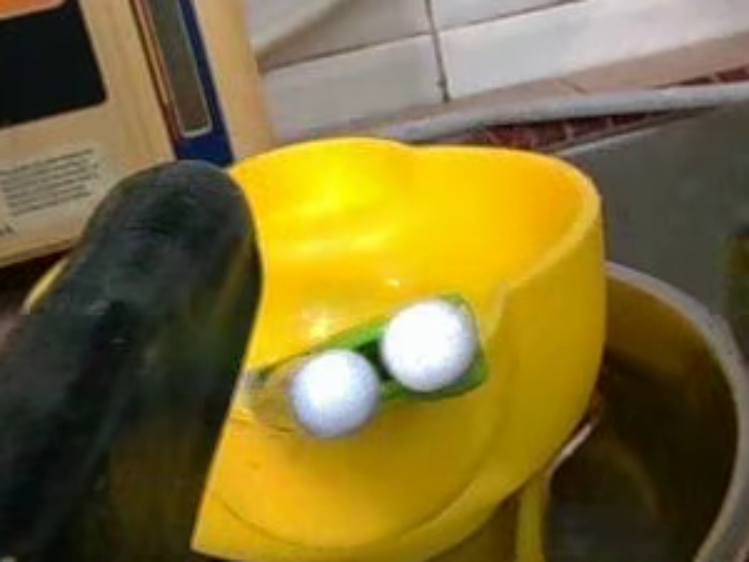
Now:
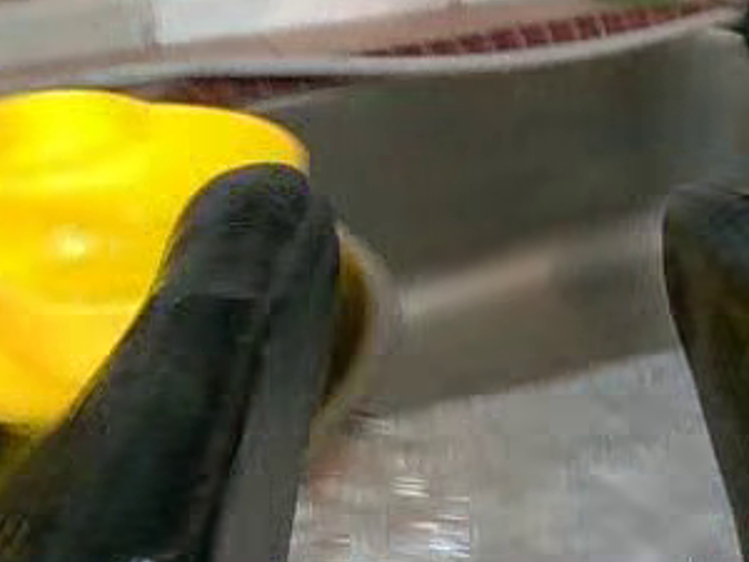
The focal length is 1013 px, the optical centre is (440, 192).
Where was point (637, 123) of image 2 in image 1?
out of view
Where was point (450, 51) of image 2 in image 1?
out of view
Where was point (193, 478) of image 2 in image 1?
on the gripper
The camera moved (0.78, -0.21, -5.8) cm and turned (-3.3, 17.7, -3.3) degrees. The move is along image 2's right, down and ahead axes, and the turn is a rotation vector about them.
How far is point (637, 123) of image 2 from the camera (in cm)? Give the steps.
Same point in image 1: out of view, so can't triangulate
Depth by eye ~ 60.8 cm
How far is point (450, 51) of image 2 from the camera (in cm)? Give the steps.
Same point in image 1: out of view, so can't triangulate
Depth by eye ~ 55.1 cm
